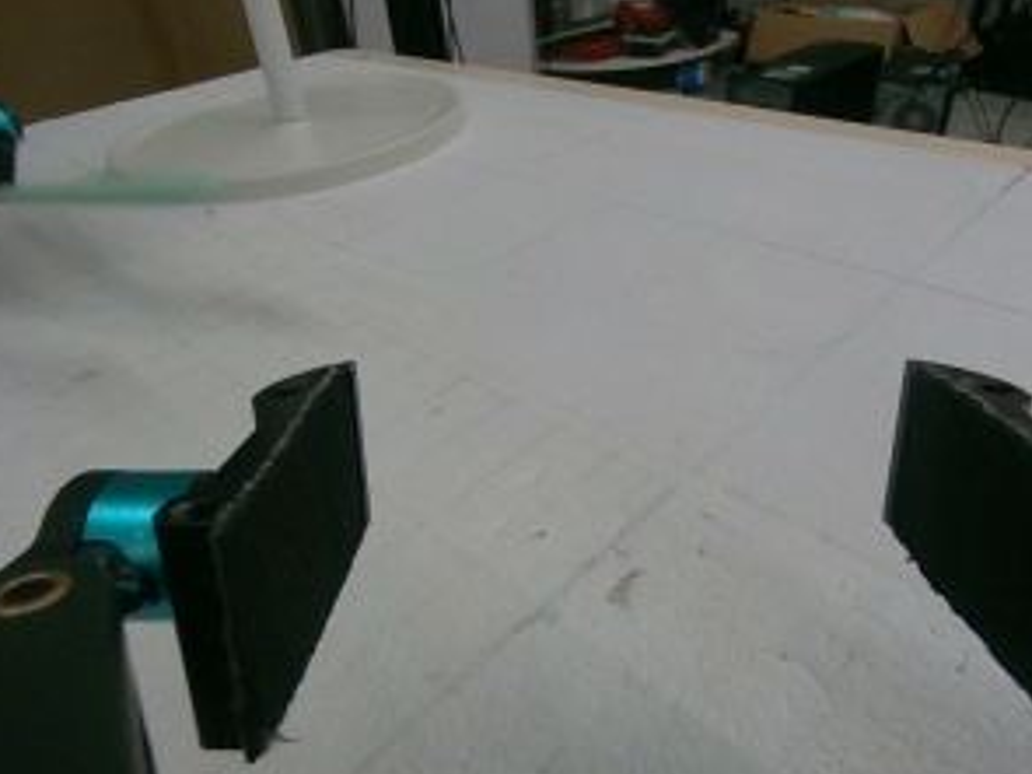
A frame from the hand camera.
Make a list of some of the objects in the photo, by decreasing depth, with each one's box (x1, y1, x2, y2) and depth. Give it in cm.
1. black electronic device: [623, 32, 682, 60]; 259.7 cm
2. black electronic device: [724, 42, 885, 123]; 156.7 cm
3. black electronic device: [875, 49, 962, 133]; 152.4 cm

